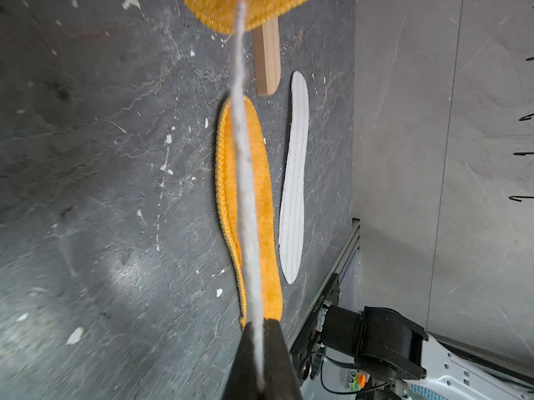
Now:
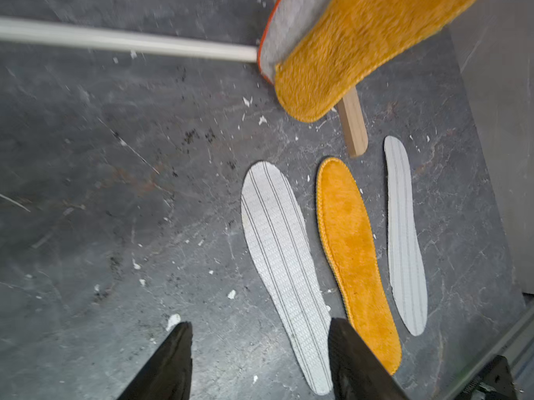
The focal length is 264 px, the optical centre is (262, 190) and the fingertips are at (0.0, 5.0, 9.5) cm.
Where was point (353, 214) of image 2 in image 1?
[257, 174]
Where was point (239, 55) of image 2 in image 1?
out of view
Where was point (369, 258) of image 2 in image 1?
[267, 225]
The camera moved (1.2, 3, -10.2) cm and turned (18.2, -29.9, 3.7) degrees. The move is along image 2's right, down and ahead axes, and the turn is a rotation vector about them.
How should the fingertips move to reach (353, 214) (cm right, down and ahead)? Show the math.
In image 1: (257, 174)
Lens distortion: small
Corrected for the turn = (257, 174) rotated by (-18.2, 29.9, -3.7) degrees = (413, 261)
Shift in x = 413 - 353 = 60 px
Pixels from centre = 413 - 262 = 151 px
Depth = (focal length * move right - pixels from centre * move ahead) / shift = (264 * 1.2 - 151 * (-10.2)) / 60 = (316.8 - (-1540.2)) / 60 = 1857 / 60 = 30.9 cm
Right of the camera ~ 10.7 cm
Down from the camera ~ 2.6 cm
Offset = (right, down, depth) - fingertips = (10.7, 2.6, 30.9) - (0.0, 5.0, 9.5) = (10.7, -2.4, 21.4) cm
Is that point where the fingertips would close? no
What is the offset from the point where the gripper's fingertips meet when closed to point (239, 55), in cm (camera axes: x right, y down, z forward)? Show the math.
In image 1: out of view, so can't triangulate
Depth ~ 26.3 cm
Right of the camera ~ -2.3 cm
Down from the camera ~ -12.6 cm
Offset = (right, down, depth) - fingertips = (-2.3, -12.6, 26.3) - (0.0, 5.0, 9.5) = (-2.3, -17.6, 16.8) cm
Is that point where the fingertips would close? no
